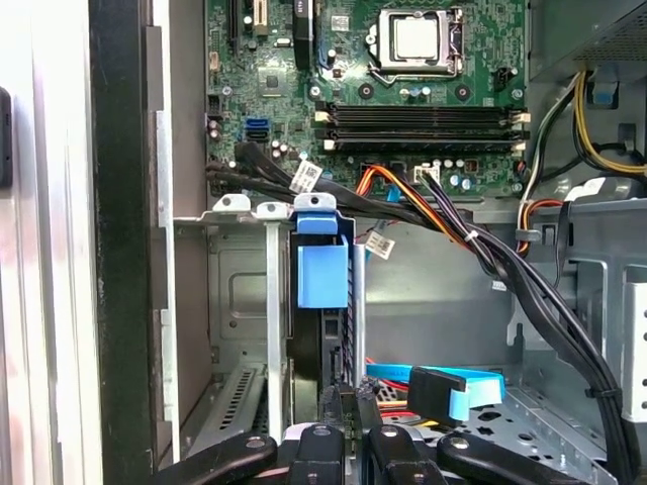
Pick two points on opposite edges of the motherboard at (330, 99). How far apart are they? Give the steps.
Actual span ≈ 24.1 cm
Edges: (208, 99), (524, 99)
Span in pixels = 524 − 208 = 316 px
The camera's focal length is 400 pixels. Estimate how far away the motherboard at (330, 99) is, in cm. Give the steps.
Depth = focal length × actual span / span in pixels = 400 × 24.1 / 316 = 30.5 cm
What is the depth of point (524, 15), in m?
0.307
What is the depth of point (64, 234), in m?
0.315
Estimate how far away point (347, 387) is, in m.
0.157
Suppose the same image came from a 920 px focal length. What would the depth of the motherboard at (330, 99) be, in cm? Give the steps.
Depth = focal length × actual span / span in pixels = 920 × 24.1 / 316 = 70.2 cm
